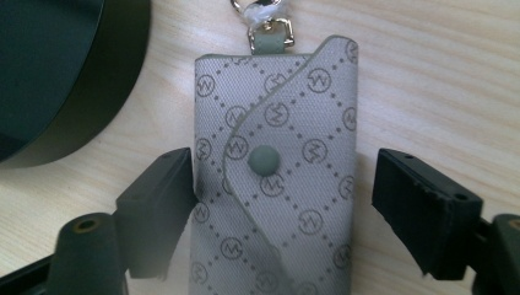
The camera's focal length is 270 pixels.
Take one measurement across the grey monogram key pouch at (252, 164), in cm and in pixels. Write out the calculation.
Physical span ≈ 5.9 cm
Opposite edges: (195, 163), (353, 167)
Span in pixels = √((353 - 195)² + (167 - 163)²) = 158 px
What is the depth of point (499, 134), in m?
0.108
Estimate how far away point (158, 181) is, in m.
0.070
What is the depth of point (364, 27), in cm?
11.3
